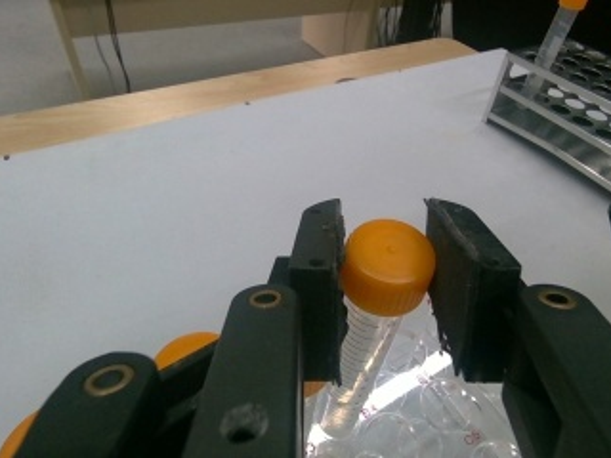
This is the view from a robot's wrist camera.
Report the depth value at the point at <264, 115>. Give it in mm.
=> 400 mm
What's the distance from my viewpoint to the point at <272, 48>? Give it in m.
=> 2.215 m
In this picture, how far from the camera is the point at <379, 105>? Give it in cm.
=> 42.7 cm
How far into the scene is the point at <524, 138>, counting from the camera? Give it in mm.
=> 396 mm
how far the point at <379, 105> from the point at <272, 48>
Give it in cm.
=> 198.6 cm
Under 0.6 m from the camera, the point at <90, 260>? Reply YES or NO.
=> YES
